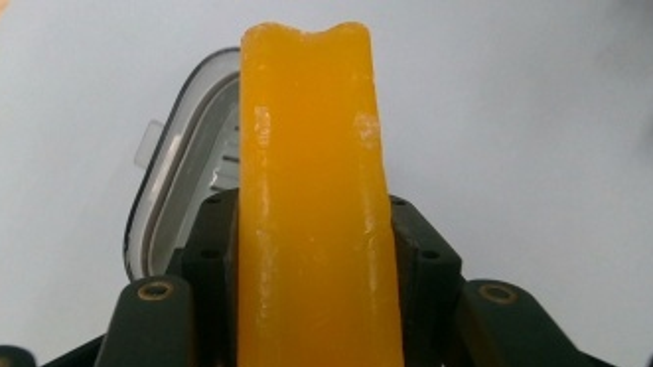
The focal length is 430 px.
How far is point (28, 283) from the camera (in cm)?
23.2
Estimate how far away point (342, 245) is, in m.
0.088
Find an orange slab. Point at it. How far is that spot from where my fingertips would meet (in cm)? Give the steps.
Where the fingertips would meet: at (293, 218), depth ≈ 10.8 cm
Orange slab: at (314, 257), depth ≈ 8.7 cm
Ahead = object depth − fingertip depth = 8.7 − 10.8 = -2.1 cm
Right of the fingertips ≈ 0.3 cm
Down from the fingertips ≈ 0.9 cm
Straight-line distance = √(ahead² + right² + down²) = √((-2.1)² + 0.3² + 0.9²) = 2.3 cm
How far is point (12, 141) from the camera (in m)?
0.250
